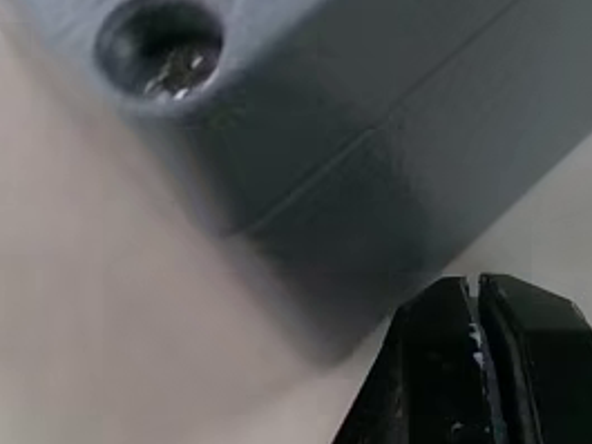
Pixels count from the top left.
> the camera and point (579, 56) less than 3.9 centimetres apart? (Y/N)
N
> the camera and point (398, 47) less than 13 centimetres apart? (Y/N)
Y
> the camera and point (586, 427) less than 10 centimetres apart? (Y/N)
Y
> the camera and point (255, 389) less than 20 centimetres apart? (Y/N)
Y
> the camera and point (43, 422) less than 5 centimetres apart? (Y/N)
N
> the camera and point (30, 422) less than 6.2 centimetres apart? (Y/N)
N
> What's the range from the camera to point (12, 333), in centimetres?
10.8
